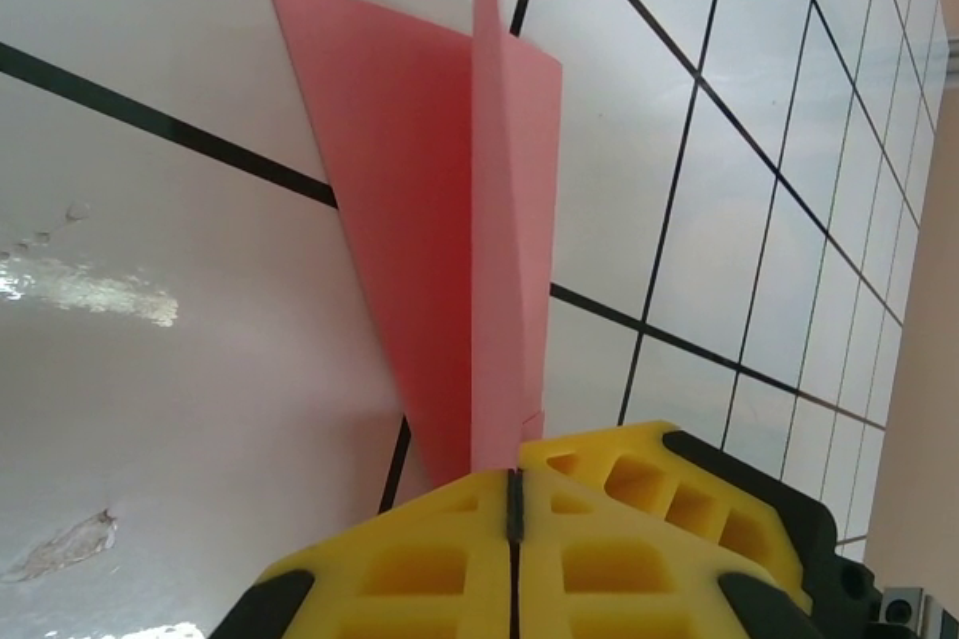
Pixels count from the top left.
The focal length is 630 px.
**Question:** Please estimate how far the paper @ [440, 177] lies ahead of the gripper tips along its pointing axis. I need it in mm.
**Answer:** around 76 millimetres

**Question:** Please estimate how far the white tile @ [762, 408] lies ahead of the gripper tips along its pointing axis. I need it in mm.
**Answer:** around 200 millimetres

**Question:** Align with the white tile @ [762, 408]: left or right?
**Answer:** right

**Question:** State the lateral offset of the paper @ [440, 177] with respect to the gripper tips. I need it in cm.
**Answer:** left by 2 centimetres

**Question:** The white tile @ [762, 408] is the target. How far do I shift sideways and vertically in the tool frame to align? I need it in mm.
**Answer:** right by 134 millimetres; down by 141 millimetres

